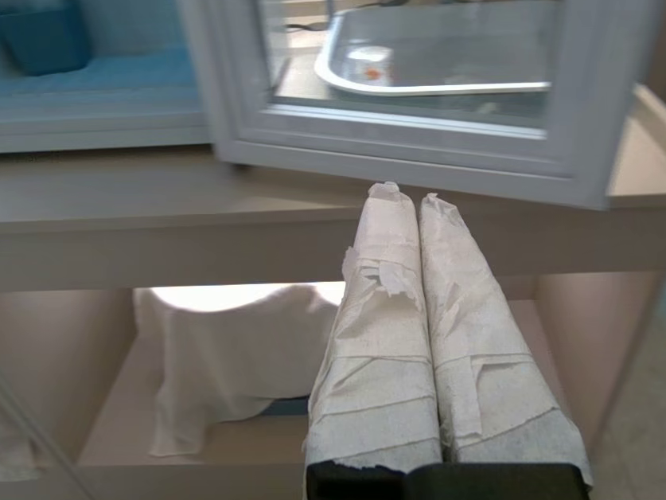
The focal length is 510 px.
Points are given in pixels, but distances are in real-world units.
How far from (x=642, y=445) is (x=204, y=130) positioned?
48.80 inches

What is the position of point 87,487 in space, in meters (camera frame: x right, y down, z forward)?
(-0.420, 0.409, 0.920)

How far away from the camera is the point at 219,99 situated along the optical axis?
49.6 centimetres

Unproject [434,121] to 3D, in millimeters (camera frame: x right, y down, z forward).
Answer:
(92, -116, 463)

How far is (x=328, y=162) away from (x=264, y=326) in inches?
14.28

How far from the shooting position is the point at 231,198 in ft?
1.728

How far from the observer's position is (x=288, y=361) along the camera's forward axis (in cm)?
80.7

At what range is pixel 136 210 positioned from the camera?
20.79 inches

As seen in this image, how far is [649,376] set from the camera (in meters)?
1.320

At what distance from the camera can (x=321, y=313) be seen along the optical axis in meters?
0.762

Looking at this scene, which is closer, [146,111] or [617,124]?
[617,124]

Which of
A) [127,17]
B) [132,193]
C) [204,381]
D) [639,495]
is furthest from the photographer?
[639,495]

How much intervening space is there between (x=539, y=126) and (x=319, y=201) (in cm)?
21.3

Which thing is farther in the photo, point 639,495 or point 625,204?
point 639,495

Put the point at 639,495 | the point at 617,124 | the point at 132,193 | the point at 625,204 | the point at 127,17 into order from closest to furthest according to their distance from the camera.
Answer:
the point at 617,124 < the point at 625,204 < the point at 132,193 < the point at 127,17 < the point at 639,495

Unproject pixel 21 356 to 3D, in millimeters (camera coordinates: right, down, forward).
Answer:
(-442, 151, 768)

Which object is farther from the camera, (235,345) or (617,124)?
(235,345)

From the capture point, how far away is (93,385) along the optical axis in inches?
36.51

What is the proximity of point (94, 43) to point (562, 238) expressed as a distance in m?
0.647

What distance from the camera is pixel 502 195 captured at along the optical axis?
0.440 meters

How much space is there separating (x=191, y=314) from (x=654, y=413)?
3.833ft

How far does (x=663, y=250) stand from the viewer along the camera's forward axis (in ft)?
1.684

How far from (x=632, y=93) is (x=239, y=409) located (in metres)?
0.734
